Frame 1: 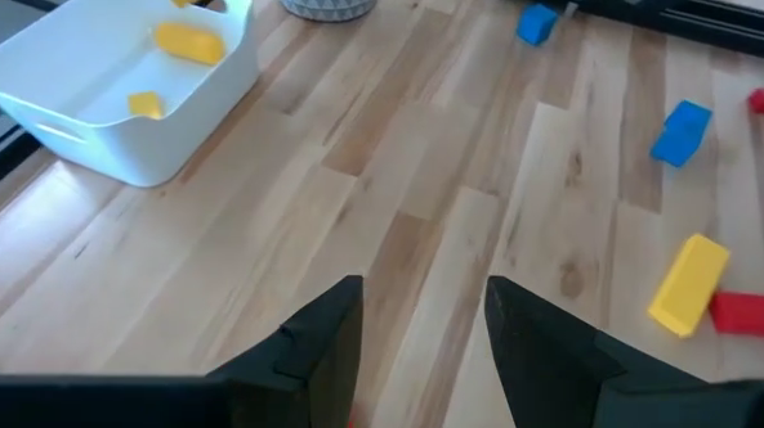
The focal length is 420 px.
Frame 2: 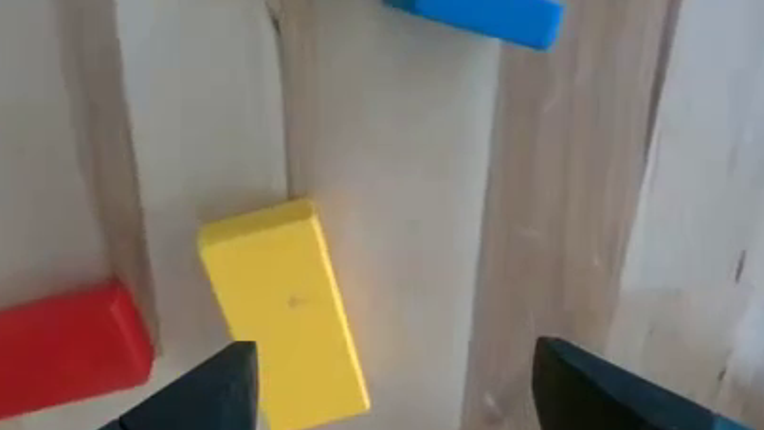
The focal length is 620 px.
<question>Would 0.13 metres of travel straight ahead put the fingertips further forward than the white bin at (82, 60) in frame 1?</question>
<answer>no</answer>
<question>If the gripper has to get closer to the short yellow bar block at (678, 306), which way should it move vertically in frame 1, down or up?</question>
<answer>down</answer>
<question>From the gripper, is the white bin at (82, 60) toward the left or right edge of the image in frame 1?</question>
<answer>left</answer>
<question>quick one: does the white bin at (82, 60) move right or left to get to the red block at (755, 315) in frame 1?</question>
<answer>right</answer>
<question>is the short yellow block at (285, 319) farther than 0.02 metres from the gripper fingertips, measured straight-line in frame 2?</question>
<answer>yes</answer>
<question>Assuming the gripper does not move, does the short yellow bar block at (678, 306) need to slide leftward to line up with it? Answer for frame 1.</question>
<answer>yes</answer>
